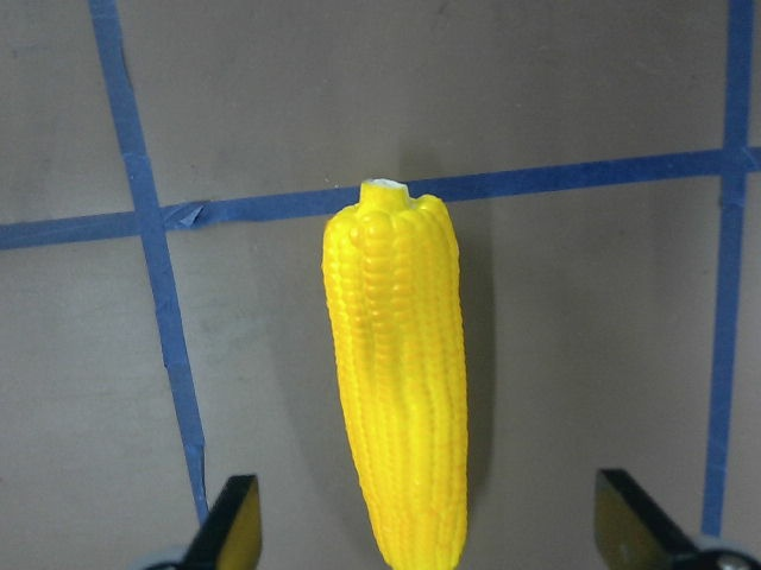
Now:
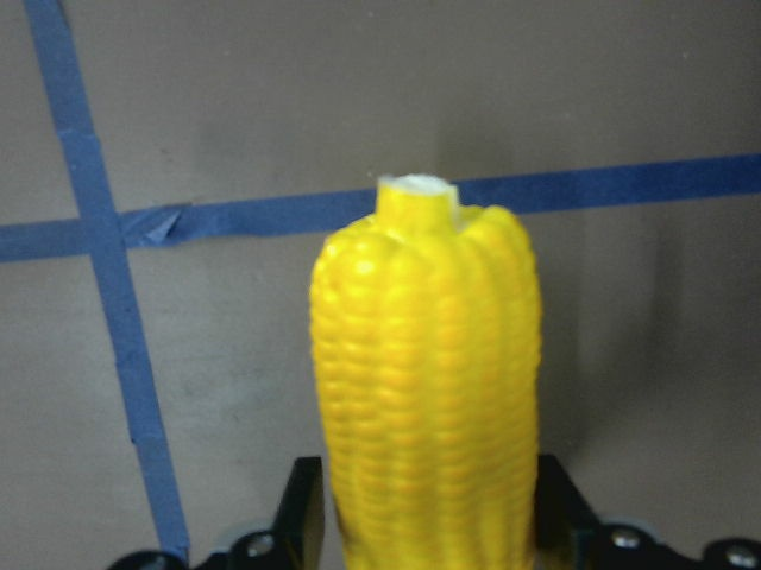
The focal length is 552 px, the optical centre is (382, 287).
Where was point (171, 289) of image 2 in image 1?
[195, 258]
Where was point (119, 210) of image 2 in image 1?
[161, 205]
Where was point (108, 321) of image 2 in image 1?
[151, 281]
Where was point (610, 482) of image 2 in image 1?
[492, 385]
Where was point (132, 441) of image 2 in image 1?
[165, 366]
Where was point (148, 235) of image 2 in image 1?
[181, 221]
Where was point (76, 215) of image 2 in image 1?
[132, 209]
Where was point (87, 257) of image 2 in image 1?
[138, 237]
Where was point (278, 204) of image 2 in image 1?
[267, 200]
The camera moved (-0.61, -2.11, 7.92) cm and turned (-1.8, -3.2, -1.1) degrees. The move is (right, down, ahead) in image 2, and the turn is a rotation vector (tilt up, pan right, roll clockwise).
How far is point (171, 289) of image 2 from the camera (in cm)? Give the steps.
Match in image 1: (195, 258)
Lens distortion: small
Corrected for the turn = (195, 258) rotated by (1.8, 3.2, 1.1) degrees = (229, 238)
Disparity in x = 229 - 171 = 58 px
Pixels from centre = 229 - 382 = -153 px
Depth = (focal length * move right - pixels from centre * move ahead) / disparity = (552 * (-0.61) - (-153) * 7.92) / 58 = (-336.72 - (-1211.76)) / 58 = 875.04 / 58 = 15.1 cm
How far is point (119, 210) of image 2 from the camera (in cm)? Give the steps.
Match in image 1: (161, 205)
Lens distortion: small
Corrected for the turn = (161, 205) rotated by (1.8, 3.2, 1.1) degrees = (197, 185)
Disparity in x = 197 - 119 = 78 px
Pixels from centre = 197 - 382 = -185 px
Depth = (focal length * move right - pixels from centre * move ahead) / disparity = (552 * (-0.61) - (-185) * 7.92) / 78 = (-336.72 - (-1465.2)) / 78 = 1128.48 / 78 = 14.5 cm
